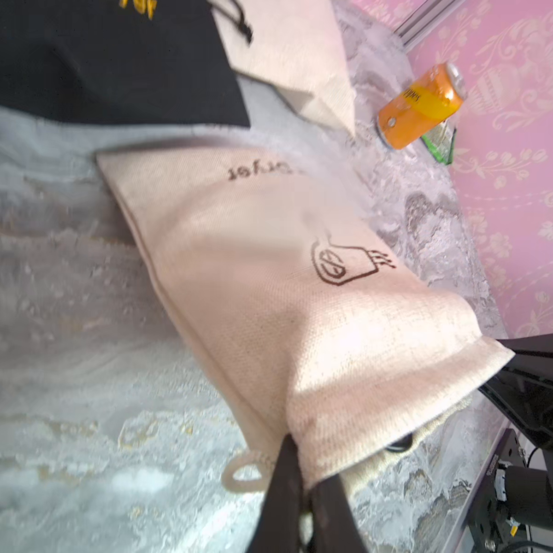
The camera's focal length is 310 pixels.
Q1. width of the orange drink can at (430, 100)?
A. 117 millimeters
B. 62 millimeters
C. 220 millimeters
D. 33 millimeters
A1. B

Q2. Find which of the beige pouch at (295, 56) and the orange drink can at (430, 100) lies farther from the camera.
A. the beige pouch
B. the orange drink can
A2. B

